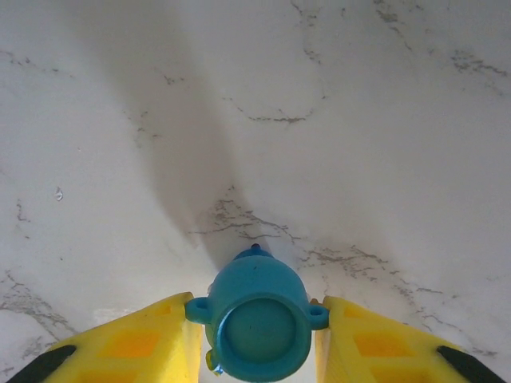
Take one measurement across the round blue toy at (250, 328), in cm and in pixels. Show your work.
Physical size: about 3.5 cm
Opposite edges: (209, 368), (300, 280)
Apparent size = sqrt((300 - 209)^2 + (368 - 280)^2) = 127 px
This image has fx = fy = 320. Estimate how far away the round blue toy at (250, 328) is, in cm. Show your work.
Depth = focal length * physical size / apparent size = 320 * 3.5 / 127 = 8.8 cm
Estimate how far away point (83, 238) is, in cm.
11.3
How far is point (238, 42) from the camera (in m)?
0.103
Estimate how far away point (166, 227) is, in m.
0.113
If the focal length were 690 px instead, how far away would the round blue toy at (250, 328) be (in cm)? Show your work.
Depth = focal length * physical size / apparent size = 690 * 3.5 / 127 = 19.0 cm
